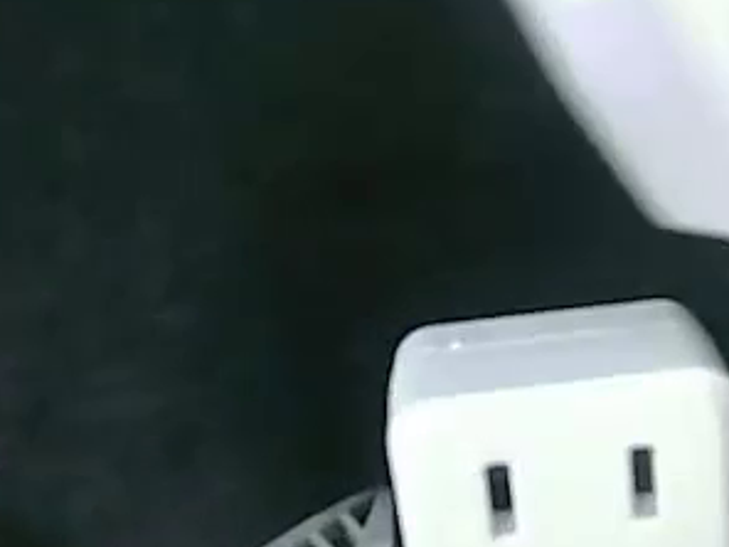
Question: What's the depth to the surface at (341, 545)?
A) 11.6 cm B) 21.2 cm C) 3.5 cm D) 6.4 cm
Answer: A) 11.6 cm

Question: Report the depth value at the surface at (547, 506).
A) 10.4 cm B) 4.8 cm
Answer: A) 10.4 cm

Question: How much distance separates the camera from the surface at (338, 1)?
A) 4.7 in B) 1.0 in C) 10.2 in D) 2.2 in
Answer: A) 4.7 in

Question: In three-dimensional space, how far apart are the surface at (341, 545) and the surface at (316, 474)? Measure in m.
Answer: 0.026 m.

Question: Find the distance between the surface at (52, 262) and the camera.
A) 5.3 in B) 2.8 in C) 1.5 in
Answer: A) 5.3 in

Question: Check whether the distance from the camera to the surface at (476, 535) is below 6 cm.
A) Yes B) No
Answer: B) No

